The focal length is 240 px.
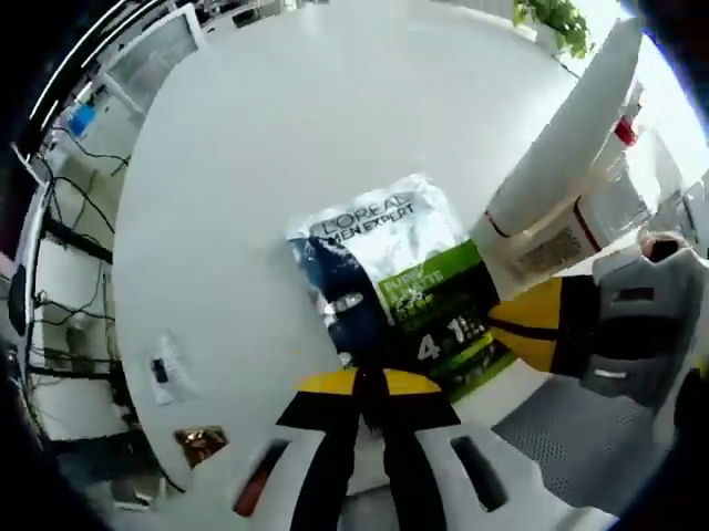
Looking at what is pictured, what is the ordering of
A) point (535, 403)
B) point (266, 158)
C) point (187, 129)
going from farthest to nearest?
point (187, 129), point (266, 158), point (535, 403)

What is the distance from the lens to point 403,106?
0.202m

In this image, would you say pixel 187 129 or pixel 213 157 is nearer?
pixel 213 157

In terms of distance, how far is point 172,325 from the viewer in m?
0.147

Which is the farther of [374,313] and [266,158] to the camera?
[266,158]

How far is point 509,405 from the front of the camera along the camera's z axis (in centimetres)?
12.4

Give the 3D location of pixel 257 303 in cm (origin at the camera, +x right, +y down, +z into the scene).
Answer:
(-7.1, 2.7, 15.2)

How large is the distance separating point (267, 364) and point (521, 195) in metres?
0.182

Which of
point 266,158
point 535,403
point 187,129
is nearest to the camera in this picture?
point 535,403

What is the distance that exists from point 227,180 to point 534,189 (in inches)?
9.10

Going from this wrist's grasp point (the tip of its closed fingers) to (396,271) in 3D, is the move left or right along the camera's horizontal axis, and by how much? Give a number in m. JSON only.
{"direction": "right", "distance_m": 0.027}

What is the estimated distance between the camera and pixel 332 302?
148mm

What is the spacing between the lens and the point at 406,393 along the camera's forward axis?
0.079 m

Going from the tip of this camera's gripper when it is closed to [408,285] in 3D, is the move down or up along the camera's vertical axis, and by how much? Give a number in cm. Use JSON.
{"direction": "up", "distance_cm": 3.7}

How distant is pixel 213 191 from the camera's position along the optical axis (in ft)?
0.595

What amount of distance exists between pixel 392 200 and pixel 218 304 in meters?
0.152

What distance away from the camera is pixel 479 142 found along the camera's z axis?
18.7 cm

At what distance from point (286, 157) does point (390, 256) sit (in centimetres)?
12.8

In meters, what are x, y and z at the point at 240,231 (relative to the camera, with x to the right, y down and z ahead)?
(-0.093, -0.026, 0.168)

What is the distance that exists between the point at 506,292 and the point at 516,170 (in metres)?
0.091

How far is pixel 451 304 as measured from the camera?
0.143m

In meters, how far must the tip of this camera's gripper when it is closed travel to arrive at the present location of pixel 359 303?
0.034

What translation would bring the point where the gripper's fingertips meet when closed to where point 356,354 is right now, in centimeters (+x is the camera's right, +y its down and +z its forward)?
(0.1, 0.5, 1.4)

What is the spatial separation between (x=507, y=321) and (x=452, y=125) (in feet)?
0.632

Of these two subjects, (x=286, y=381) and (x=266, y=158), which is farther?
(x=266, y=158)

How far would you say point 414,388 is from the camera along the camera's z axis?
8.2 cm

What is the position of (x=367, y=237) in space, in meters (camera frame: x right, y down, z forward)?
(0.006, -0.019, 0.159)
